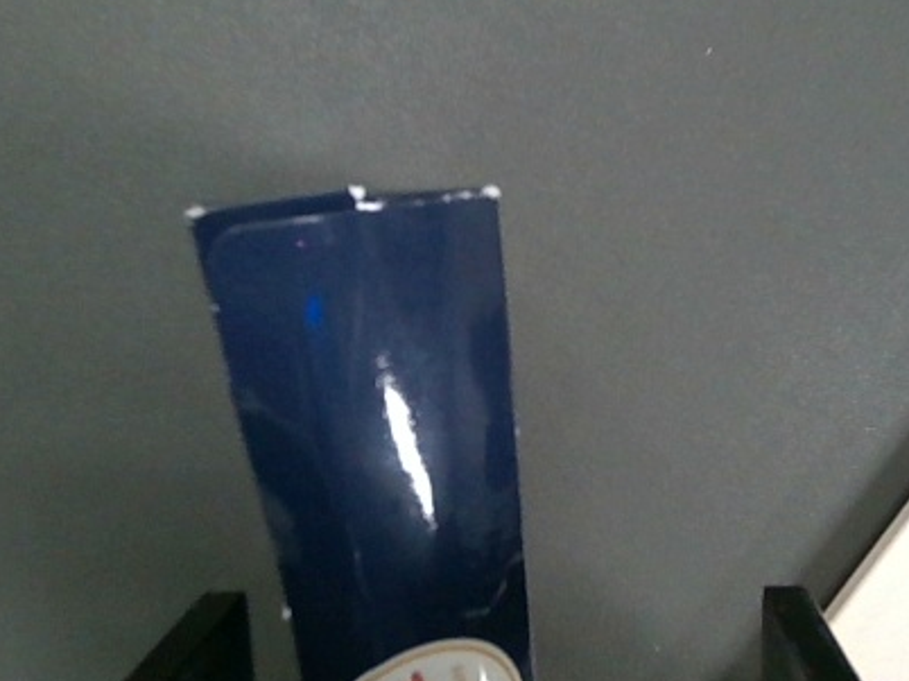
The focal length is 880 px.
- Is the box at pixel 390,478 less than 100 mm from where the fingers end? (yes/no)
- yes
